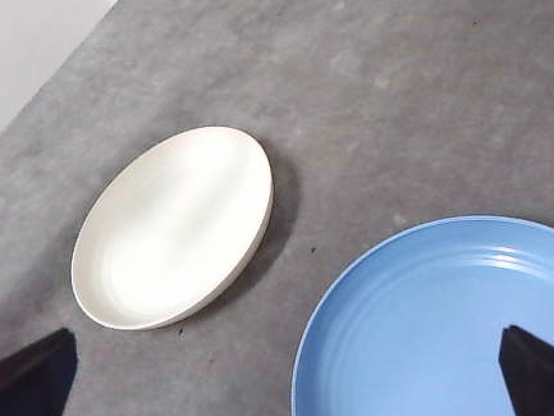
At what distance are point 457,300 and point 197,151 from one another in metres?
0.287

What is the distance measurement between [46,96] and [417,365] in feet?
2.089

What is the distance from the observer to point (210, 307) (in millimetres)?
446

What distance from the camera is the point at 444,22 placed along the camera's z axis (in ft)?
1.644

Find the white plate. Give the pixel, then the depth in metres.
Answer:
(177,225), 0.514 metres

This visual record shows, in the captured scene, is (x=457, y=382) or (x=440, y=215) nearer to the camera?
(x=457, y=382)

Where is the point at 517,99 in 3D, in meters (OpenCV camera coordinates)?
(0.175, -0.079, 0.418)

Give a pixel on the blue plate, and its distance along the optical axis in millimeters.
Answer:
(482,369), 324 millimeters

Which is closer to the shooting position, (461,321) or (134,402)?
(461,321)

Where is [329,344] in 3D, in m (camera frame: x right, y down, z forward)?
(0.033, 0.086, 0.362)

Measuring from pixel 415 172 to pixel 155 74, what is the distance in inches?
14.95

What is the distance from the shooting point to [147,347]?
45.4 cm

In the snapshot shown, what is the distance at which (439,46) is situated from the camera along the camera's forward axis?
0.487 m

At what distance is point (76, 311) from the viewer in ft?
1.709

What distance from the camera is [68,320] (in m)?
0.519

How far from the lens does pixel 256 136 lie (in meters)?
0.539

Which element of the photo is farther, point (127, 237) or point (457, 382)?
point (127, 237)

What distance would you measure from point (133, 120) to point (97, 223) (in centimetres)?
15.9

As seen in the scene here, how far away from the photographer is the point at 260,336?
1.340 ft
